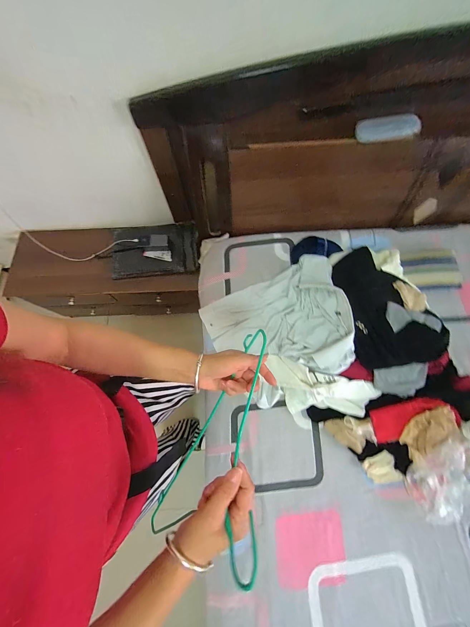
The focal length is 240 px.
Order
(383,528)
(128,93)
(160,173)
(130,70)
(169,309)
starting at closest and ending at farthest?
(130,70) < (128,93) < (383,528) < (160,173) < (169,309)

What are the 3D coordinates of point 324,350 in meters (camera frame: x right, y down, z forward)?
(0.273, 0.113, 0.723)

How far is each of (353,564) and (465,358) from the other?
2.455 ft

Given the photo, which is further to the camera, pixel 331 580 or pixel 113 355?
pixel 331 580

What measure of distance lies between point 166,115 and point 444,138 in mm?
822

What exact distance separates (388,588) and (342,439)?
1.231ft

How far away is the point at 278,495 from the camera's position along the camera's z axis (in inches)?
28.10

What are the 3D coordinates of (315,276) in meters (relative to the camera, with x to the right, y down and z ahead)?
(0.291, -0.134, 0.858)

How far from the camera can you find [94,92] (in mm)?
629

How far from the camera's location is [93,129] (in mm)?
740

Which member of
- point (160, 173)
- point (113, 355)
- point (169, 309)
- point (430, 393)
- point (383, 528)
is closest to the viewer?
point (113, 355)

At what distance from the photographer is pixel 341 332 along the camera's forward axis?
732 millimetres

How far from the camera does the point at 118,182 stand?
0.918 metres

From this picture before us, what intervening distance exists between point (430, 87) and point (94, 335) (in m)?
0.995

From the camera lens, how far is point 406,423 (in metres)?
0.689

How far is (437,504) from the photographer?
68.1 cm

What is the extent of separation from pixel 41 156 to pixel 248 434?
1179mm

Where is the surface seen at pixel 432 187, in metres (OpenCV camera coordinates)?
(0.683, -0.435, 0.822)

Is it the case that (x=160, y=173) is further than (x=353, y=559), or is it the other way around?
(x=160, y=173)

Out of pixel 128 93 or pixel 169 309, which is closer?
pixel 128 93

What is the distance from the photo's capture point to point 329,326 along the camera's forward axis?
0.770 m

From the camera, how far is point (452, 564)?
0.633 metres

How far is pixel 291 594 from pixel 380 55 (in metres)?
1.391
